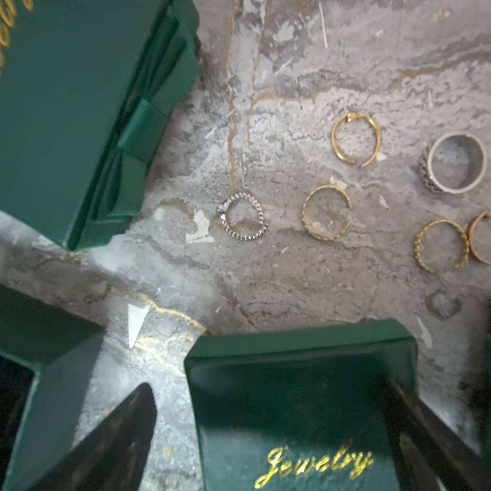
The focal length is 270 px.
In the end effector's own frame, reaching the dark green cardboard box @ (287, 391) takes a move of 0.4cm to the right, 0.3cm up and 0.0cm forward.
